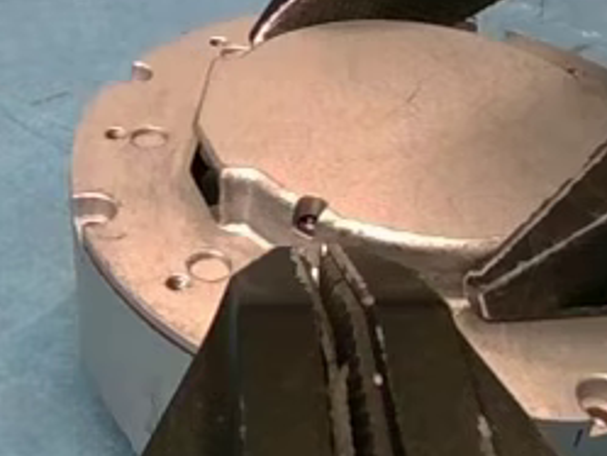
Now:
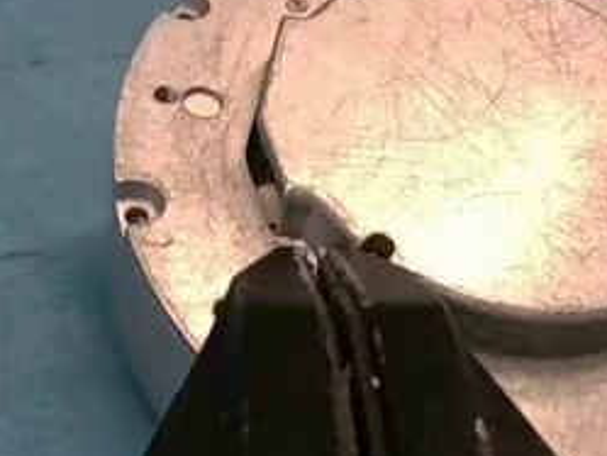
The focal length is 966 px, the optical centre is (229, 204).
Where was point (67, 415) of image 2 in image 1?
out of view
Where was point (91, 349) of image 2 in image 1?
[48, 405]
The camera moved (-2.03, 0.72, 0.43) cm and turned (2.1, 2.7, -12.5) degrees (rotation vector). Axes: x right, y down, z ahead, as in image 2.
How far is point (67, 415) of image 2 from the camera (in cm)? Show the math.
In image 1: out of view, so can't triangulate
Depth ≈ 12.4 cm
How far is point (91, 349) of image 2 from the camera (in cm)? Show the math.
In image 1: (48, 405)
Lens distortion: small
With the camera's turn undone = (48, 405) rotated by (-2.1, -2.7, 12.5) degrees = (-45, 394)
Parallax in x = -45 - 91 = -136 px
Pixels from centre = -45 - 229 = -274 px
Depth = (focal length · move right - pixels from centre · move ahead) / parallax = (966 · (-2.03) - (-274) · 0.43) / (-136) = (-1960.98 - (-117.82)) / (-136) = -1843.16 / (-136) = 13.6 cm
